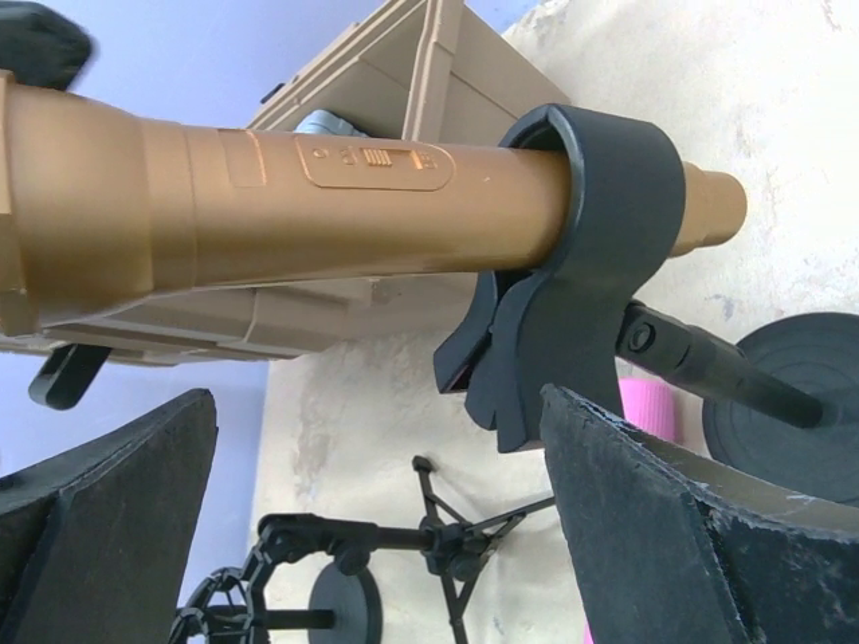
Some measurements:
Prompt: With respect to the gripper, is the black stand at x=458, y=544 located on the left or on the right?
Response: Right

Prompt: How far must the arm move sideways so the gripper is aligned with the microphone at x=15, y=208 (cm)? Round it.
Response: Left: 7 cm

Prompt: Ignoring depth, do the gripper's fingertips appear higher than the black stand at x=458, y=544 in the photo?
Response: Yes

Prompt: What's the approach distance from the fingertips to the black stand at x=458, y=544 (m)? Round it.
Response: 0.09 m

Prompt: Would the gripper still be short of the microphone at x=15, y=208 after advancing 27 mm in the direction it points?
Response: No

